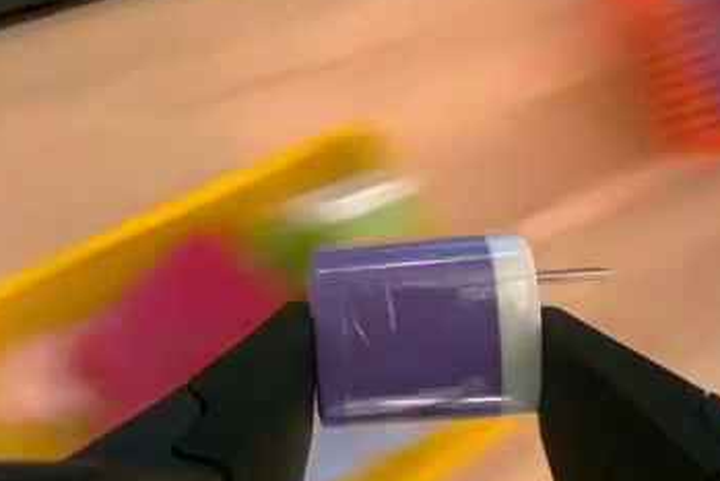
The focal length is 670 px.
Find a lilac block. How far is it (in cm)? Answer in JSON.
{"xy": [426, 331], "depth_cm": 9.7}
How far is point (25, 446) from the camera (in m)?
0.176
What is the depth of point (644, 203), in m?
0.318
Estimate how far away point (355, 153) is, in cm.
21.8
